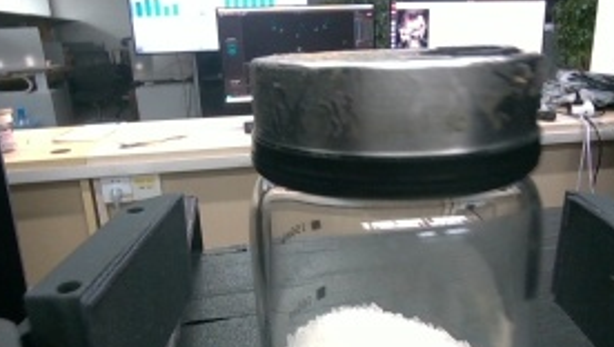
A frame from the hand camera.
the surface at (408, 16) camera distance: 2.10 m
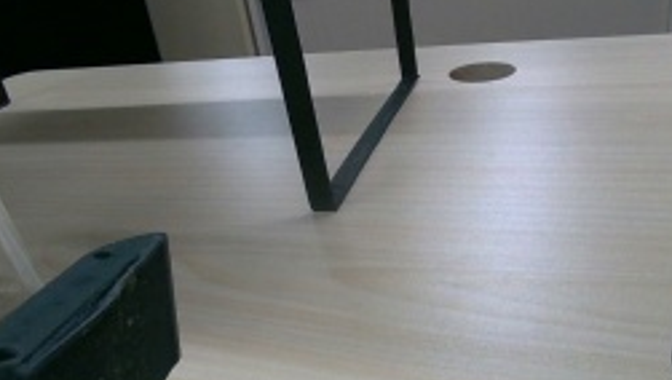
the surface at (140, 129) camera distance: 0.55 m
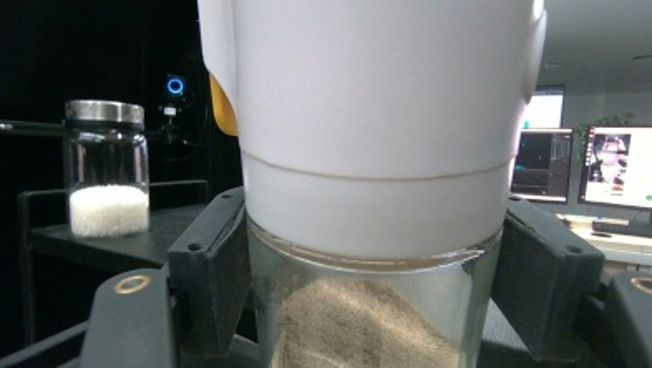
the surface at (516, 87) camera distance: 0.06 m
